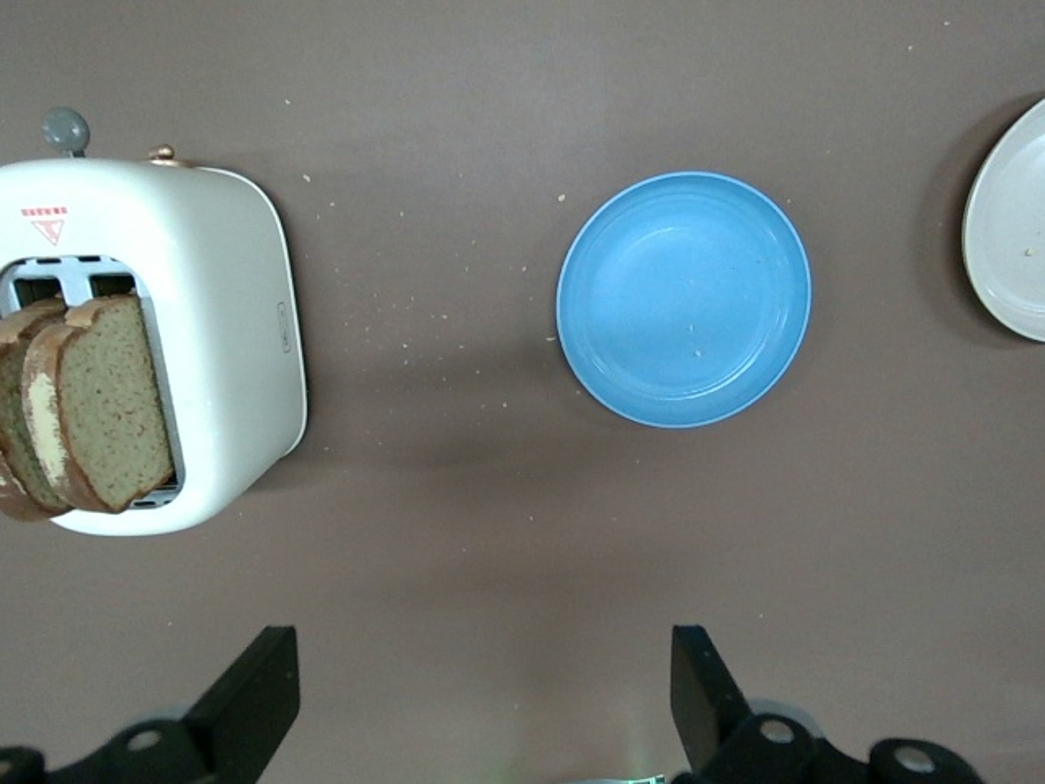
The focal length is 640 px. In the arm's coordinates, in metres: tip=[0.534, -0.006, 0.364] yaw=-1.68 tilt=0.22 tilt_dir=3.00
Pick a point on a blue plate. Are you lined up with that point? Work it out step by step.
Blue plate: at (688, 289)
Where the gripper would land: (517, 338)
Offset right in the picture ≈ 0.138 m
Offset up in the picture ≈ 0.037 m
Picture right, in the arm's axes = (cos(yaw), sin(yaw)) = (cos(-1.68), sin(-1.68)) = (-0.109, -0.994)
Picture up, in the arm's axes = (-sin(yaw), cos(yaw)) = (0.994, -0.109)
Move = offset right × picture right + offset up × picture up = 0.138 × (-0.109, -0.994) + 0.037 × (0.994, -0.109) = (0.022, -0.141) m
Goal = tip + move = (0.534, -0.006) + (0.022, -0.141) = (0.556, -0.147) m
Distance to move = √(0.022² + (-0.141)²) = 0.143 m
Lined up (within 0.02 m)? 0.143 ≥ 0.02, so no
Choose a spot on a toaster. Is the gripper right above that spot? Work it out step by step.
Toaster: at (165, 229)
Where the gripper would land: (517, 338)
Offset right in the picture ≈ -0.186 m
Offset up in the picture ≈ 0.097 m
Picture right, in the arm's axes = (cos(yaw), sin(yaw)) = (cos(-1.68), sin(-1.68)) = (-0.109, -0.994)
Picture up, in the arm's axes = (-sin(yaw), cos(yaw)) = (0.994, -0.109)
Move = offset right × picture right + offset up × picture up = -0.186 × (-0.109, -0.994) + 0.097 × (0.994, -0.109) = (0.117, 0.174) m
Goal = tip + move = (0.534, -0.006) + (0.117, 0.174) = (0.651, 0.168) m
Distance to move = √(0.117² + 0.174²) = 0.210 m
Lined up (within 0.02 m)? 0.210 ≥ 0.02, so no
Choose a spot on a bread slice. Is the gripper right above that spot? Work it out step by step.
Bread slice: at (88, 379)
Where the gripper would land: (517, 338)
Offset right in the picture ≈ -0.208 m
Offset up in the picture ≈ 0.027 m (measured parallel to the ground, though from here the point appears below the landing spot)
Picture right, in the arm's axes = (cos(yaw), sin(yaw)) = (cos(-1.68), sin(-1.68)) = (-0.109, -0.994)
Picture up, in the arm's axes = (-sin(yaw), cos(yaw)) = (0.994, -0.109)
Move = offset right × picture right + offset up × picture up = -0.208 × (-0.109, -0.994) + 0.027 × (0.994, -0.109) = (0.050, 0.204) m
Goal = tip + move = (0.534, -0.006) + (0.050, 0.204) = (0.584, 0.198) m
Distance to move = √(0.050² + 0.204²) = 0.210 m
Lined up (within 0.02 m)? 0.210 ≥ 0.02, so no
